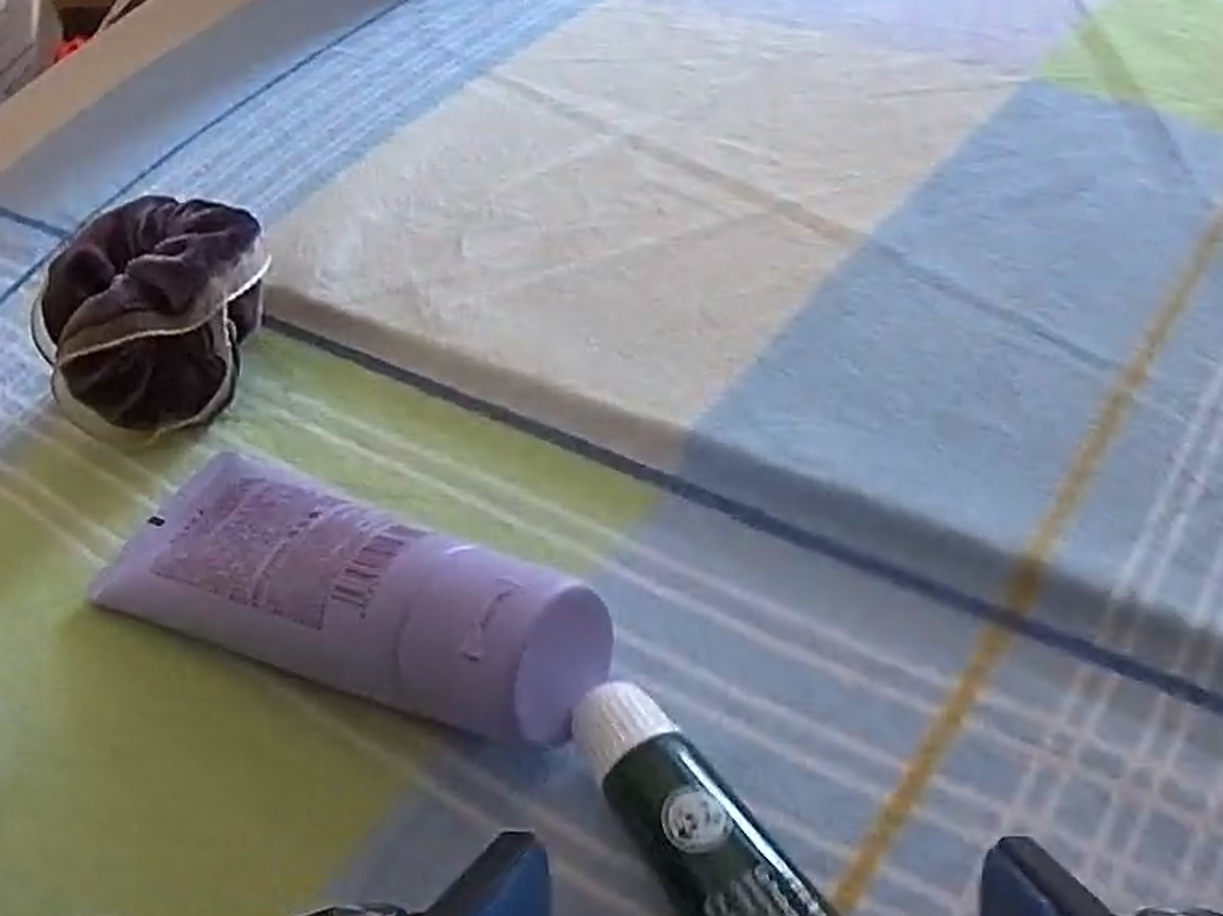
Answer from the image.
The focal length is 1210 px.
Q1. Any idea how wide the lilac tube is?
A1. About 2.9 centimeters.

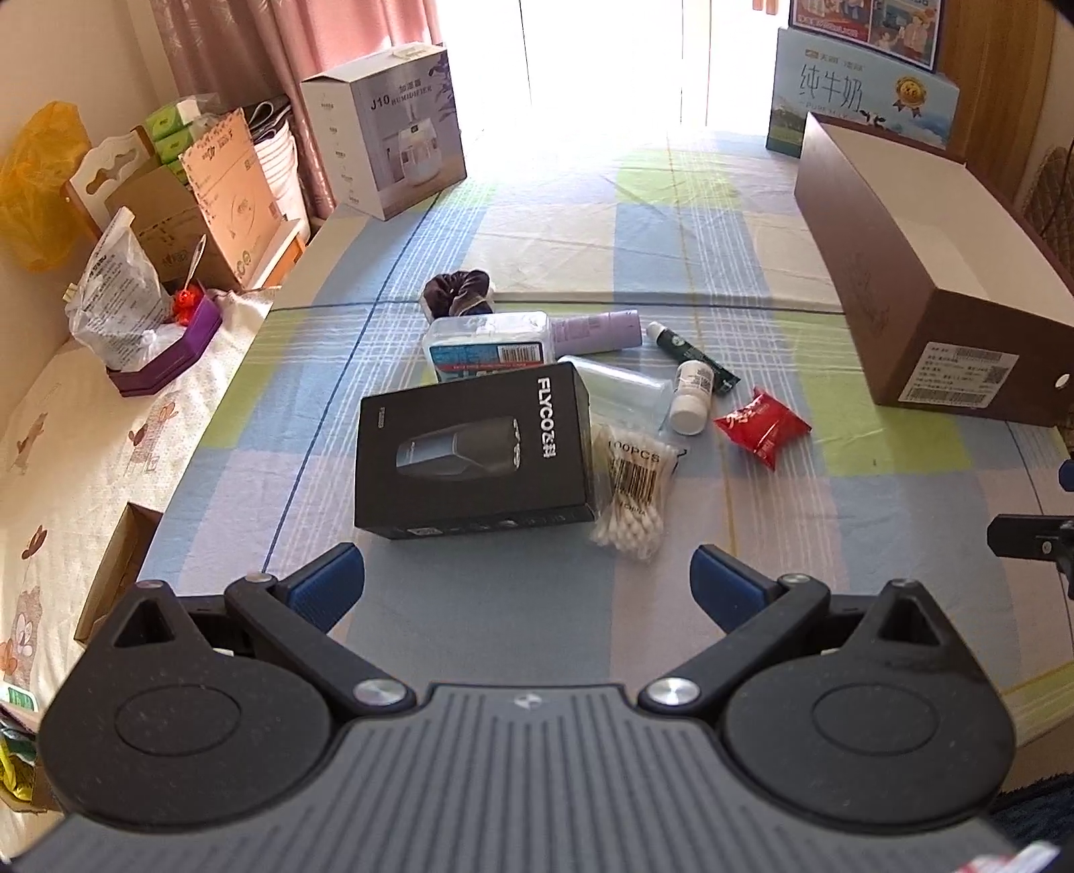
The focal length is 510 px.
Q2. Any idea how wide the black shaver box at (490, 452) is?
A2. About 8.2 centimeters.

